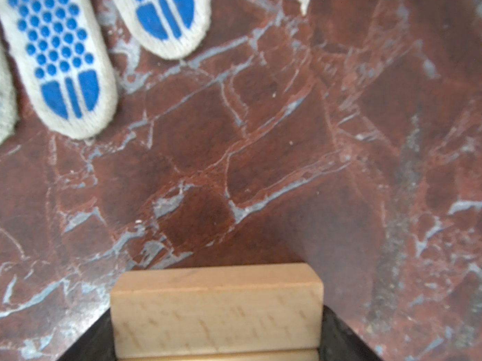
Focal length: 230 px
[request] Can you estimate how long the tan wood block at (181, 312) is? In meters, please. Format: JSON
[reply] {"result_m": 0.075}
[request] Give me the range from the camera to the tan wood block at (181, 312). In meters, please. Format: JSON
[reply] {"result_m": 0.082}
